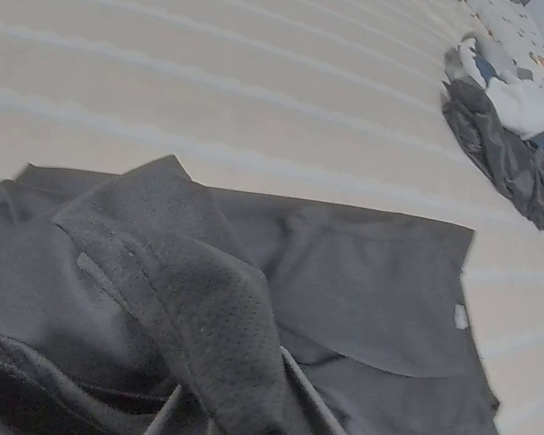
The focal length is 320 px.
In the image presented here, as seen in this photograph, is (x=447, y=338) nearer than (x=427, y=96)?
Yes

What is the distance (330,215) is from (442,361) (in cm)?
14.5

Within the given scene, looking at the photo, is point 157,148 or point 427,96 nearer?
point 157,148

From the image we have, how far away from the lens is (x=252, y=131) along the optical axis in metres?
0.255

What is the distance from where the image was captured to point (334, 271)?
21.3 cm

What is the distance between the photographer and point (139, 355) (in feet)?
0.432

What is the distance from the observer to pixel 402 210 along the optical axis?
0.291 m

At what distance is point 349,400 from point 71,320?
0.533 ft

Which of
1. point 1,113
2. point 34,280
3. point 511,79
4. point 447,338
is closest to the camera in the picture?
point 34,280

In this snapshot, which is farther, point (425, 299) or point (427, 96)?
point (427, 96)

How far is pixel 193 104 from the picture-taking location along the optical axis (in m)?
0.242

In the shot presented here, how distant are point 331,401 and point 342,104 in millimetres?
275

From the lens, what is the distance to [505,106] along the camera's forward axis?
1.273 feet

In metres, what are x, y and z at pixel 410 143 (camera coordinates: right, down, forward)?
(0.160, -0.082, 0.344)

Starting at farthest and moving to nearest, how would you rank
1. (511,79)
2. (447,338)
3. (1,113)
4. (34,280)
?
1. (511,79)
2. (447,338)
3. (1,113)
4. (34,280)

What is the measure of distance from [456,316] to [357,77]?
0.924ft

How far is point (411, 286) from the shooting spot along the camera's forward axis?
23.5cm

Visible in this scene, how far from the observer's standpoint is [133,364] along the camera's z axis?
0.130m

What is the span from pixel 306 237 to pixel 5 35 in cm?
30.6

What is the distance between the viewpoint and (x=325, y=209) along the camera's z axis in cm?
23.7

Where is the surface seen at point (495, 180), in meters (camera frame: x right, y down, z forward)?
(0.310, -0.045, 0.389)

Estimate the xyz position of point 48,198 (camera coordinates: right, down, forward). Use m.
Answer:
(-0.120, -0.009, 0.147)

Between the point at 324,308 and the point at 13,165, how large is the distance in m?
0.222
